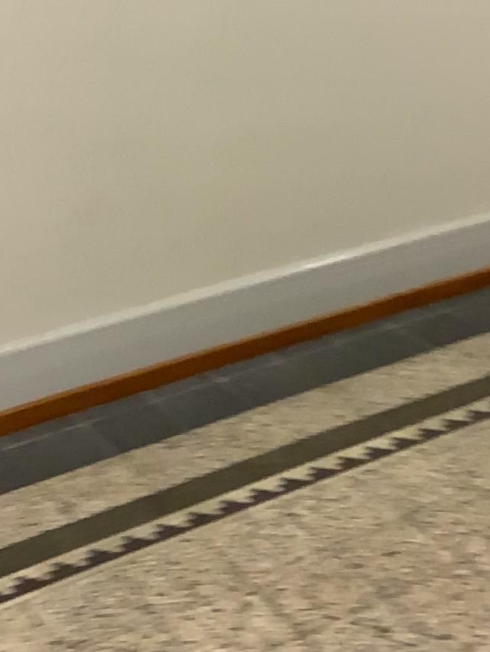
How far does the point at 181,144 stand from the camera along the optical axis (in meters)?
3.25

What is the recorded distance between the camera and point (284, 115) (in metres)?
3.39

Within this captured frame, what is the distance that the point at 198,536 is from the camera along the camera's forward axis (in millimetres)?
2708

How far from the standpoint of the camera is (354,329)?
362 centimetres

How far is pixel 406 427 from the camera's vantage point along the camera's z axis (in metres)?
3.09

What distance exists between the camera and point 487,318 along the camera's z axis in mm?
3642

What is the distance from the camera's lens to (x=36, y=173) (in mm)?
3053

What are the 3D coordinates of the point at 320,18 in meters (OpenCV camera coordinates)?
(0.21, -0.86, 3.35)

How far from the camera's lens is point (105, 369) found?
3.32m

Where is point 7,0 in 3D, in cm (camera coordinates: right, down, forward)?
(-57, -77, 285)

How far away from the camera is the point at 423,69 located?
11.9ft
